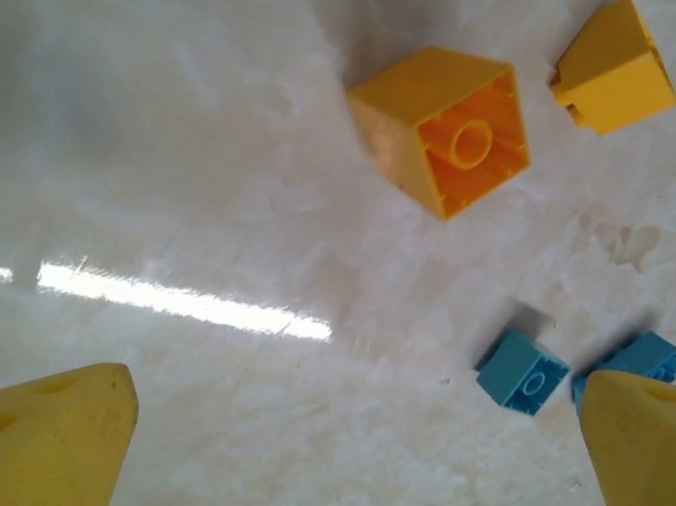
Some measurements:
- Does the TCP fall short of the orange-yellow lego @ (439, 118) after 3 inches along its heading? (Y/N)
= N
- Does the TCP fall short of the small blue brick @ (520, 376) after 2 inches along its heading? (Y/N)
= Y
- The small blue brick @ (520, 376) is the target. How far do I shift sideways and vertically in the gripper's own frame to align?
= right: 2.9 inches, down: 3.6 inches
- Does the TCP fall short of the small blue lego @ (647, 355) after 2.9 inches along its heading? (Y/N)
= Y
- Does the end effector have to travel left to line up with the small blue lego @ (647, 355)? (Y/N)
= N
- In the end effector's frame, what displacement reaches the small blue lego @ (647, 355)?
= right: 6.8 inches, down: 5.1 inches, forward: 6.0 inches
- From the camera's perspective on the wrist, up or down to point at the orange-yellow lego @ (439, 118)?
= up
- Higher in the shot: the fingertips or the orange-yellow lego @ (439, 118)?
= the orange-yellow lego @ (439, 118)
